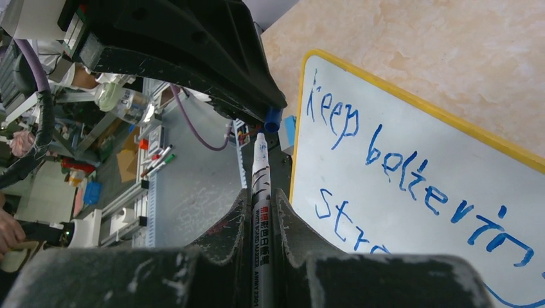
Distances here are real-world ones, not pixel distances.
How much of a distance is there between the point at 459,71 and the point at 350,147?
0.246 meters

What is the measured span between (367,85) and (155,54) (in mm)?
170

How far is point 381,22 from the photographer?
50.4cm

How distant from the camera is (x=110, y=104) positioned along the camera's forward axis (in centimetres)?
91.3

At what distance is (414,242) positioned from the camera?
0.244 meters

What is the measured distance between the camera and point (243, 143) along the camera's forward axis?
0.640 metres

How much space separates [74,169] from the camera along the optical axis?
11.387ft

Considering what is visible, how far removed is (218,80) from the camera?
0.183 m

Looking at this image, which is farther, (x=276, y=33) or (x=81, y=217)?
(x=81, y=217)

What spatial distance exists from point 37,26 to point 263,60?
0.127 meters

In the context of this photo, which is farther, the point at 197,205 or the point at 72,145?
the point at 72,145

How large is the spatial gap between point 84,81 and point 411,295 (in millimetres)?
1755

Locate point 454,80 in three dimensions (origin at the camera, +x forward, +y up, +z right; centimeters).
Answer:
(39.4, 10.9, 26.0)

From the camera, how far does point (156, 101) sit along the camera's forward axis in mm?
1021

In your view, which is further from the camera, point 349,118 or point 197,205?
point 197,205

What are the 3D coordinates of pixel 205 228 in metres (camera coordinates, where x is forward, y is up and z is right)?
(0.633, -0.165, -0.154)

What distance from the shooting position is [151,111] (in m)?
0.967

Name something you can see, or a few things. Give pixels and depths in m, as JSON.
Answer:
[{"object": "white marker", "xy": [260, 173], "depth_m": 0.156}]
